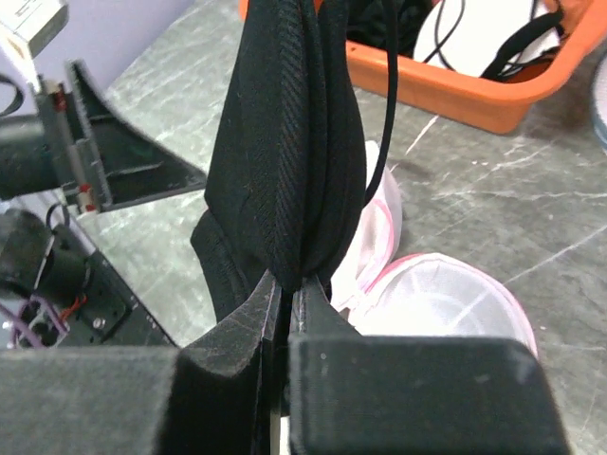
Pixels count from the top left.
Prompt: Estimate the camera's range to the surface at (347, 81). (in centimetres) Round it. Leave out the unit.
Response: 12

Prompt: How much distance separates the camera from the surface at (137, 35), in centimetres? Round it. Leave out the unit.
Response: 70

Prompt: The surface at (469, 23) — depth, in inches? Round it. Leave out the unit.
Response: 17

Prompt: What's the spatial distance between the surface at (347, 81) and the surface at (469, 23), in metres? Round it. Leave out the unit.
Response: 0.40

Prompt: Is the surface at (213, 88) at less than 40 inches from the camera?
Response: yes

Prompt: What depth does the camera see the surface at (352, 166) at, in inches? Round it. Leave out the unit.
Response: 5

